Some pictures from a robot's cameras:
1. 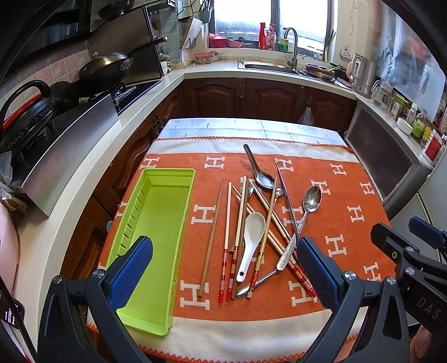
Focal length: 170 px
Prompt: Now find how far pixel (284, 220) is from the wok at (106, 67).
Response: 73.8 cm

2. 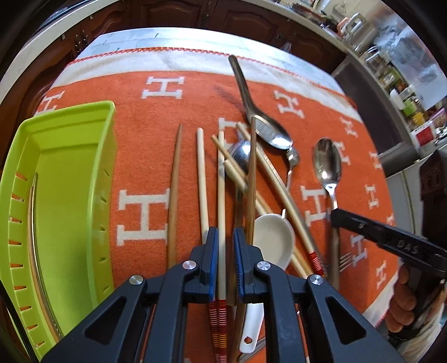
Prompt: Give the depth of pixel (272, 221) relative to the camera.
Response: 12.7 cm

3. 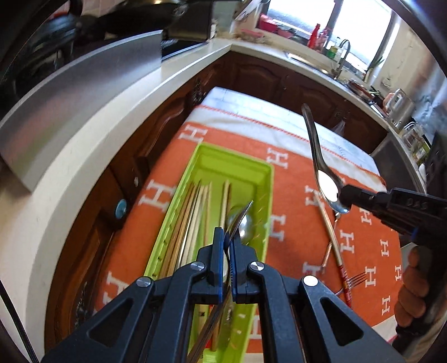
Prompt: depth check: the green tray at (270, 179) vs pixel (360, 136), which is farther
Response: Pixel (360, 136)

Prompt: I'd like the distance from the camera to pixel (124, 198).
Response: 28.6 cm

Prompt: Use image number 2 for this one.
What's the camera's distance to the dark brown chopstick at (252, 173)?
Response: 13.5 cm

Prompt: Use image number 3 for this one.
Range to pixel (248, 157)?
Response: 24.9 cm

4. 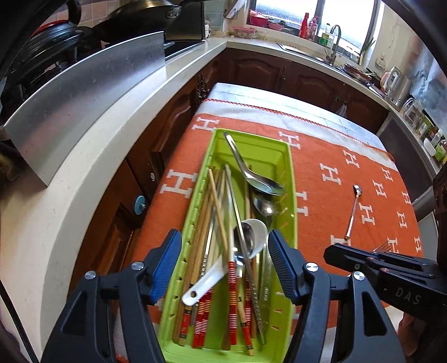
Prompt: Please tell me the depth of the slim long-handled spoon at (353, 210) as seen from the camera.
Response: 24.4 cm

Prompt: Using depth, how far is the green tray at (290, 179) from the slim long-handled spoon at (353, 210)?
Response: 16.0 cm

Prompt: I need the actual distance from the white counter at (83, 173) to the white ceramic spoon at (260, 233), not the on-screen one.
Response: 19.8 cm

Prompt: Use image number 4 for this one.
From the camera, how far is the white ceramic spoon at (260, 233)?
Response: 18.8 cm

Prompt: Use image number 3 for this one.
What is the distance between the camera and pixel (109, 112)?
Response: 18.2 cm

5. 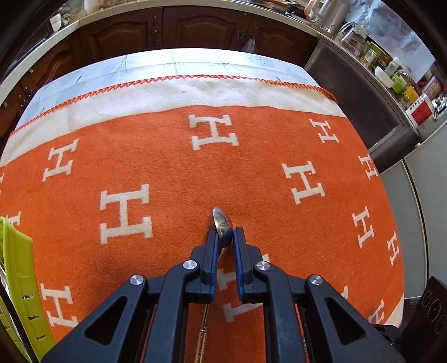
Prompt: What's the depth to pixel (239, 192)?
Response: 14.5 cm

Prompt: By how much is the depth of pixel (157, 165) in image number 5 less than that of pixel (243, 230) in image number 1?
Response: 14.9 cm

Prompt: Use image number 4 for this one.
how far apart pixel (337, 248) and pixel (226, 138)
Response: 19.5 cm

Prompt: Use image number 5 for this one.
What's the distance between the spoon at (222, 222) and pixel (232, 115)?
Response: 12.3 cm

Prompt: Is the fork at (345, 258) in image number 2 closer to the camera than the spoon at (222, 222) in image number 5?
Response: No

